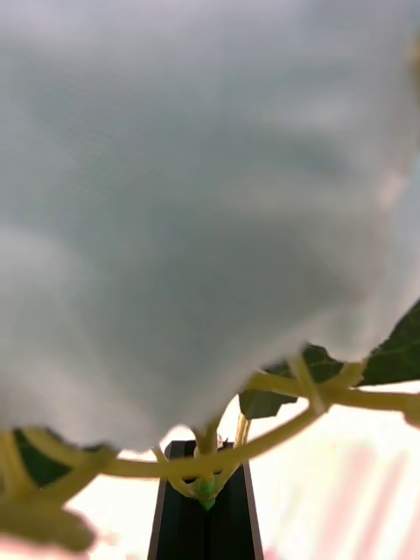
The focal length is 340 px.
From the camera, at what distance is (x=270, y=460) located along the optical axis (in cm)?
28.8

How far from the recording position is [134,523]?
0.302 metres

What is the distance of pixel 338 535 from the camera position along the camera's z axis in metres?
0.263

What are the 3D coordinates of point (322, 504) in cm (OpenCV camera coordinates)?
(9.1, 17.9, 27.0)

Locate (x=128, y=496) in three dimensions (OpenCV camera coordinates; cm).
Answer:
(-7.3, 19.9, 31.2)

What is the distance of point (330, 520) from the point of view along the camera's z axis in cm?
26.6

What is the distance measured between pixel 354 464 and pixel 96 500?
231 millimetres

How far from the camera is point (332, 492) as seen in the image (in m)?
0.271

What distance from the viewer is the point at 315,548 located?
0.265 m

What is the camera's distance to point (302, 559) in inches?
10.49

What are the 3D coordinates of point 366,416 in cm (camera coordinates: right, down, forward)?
(12.8, 11.1, 27.5)

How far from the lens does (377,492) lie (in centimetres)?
26.3

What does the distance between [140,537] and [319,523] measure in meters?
0.153

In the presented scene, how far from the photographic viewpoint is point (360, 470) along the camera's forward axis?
0.268m
